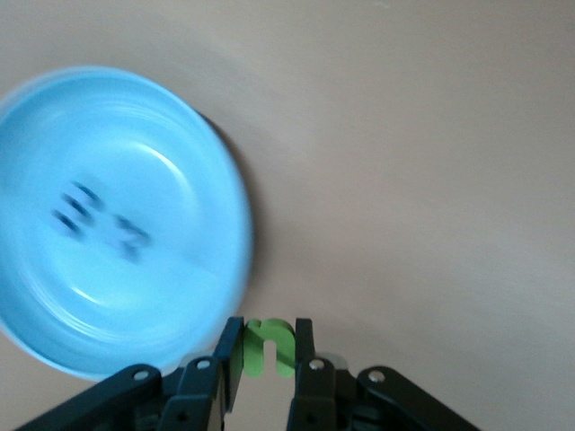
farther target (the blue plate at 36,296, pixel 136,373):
The blue plate at 36,296
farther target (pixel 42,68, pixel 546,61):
Pixel 42,68
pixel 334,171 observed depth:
219 mm
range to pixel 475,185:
209 mm
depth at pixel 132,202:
231 mm
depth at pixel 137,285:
236 mm
